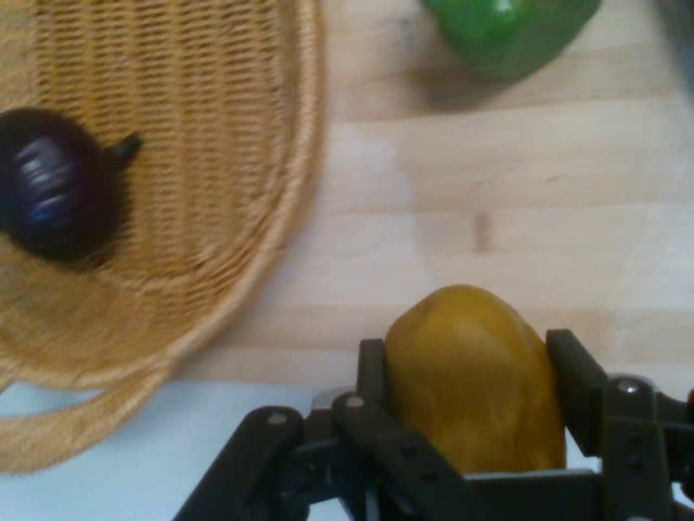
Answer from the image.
### Give the depth of the surface at (235,216) relative to the camera. Roughly is fine.
355 mm.

### How far is the surface at (284,352) from me, looking through this camera? Roughly is fine.
359 mm.

### From the camera, how far is the surface at (352,111)? Roughly is fine.
345 mm.

### Which is nearer in depth, the surface at (135,189) or the surface at (552,322)?
The surface at (552,322).

### How far is the surface at (142,496) from me, looking through this camera? Roughly is fine.
388 mm.

